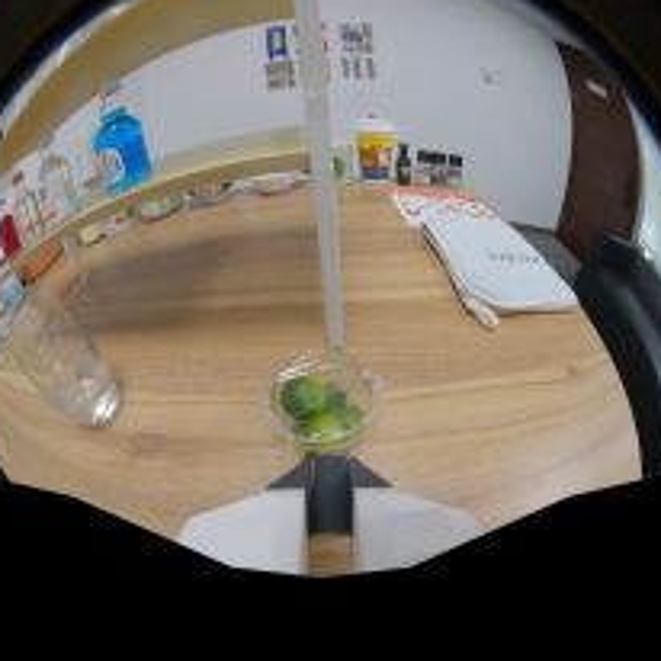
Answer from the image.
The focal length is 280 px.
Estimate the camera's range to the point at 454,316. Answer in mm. approx. 259mm
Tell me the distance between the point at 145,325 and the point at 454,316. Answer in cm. approx. 33.4cm
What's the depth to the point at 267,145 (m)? approx. 0.153m
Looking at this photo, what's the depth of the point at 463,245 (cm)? approx. 31.5cm
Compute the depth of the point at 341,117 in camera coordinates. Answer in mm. approx. 1441mm
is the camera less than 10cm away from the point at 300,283 no
